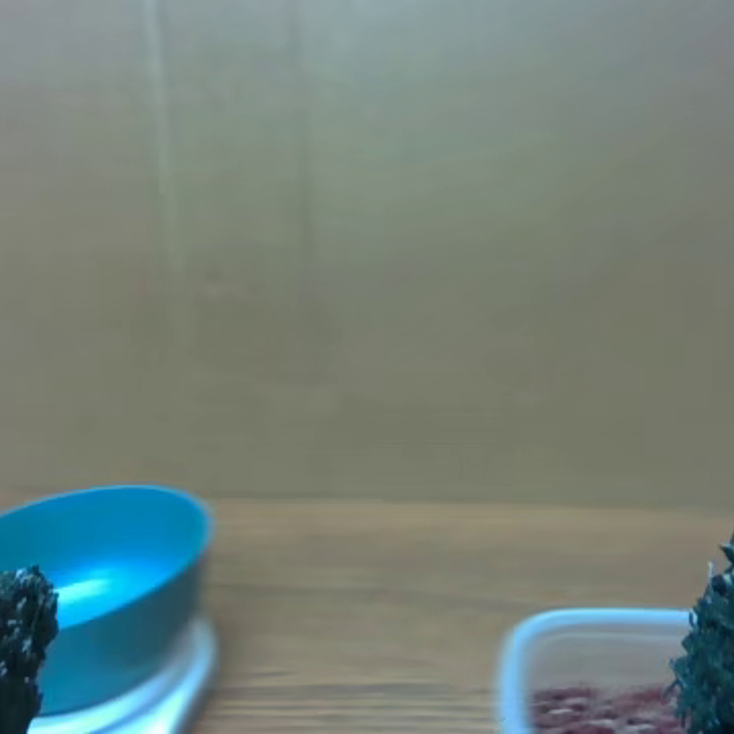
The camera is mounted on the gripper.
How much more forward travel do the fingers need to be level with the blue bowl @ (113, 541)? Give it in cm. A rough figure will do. 29
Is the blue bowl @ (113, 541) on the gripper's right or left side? left
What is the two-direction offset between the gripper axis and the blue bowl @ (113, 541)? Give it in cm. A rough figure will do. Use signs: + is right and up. [-19, -23]
